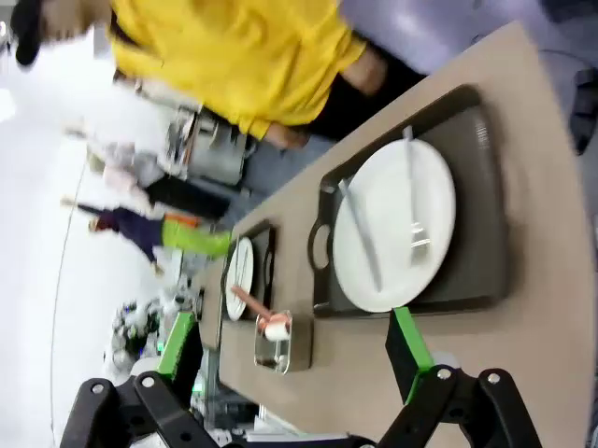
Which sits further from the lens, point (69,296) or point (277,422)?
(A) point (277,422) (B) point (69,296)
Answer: B
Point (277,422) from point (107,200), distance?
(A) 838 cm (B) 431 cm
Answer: B
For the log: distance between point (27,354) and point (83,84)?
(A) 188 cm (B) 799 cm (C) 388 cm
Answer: C
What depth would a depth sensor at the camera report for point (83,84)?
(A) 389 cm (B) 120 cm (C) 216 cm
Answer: A
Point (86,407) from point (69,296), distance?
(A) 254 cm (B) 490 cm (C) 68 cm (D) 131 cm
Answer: B
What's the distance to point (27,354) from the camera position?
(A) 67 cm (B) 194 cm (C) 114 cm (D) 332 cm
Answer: D
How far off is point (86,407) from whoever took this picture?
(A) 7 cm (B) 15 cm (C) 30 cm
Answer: A
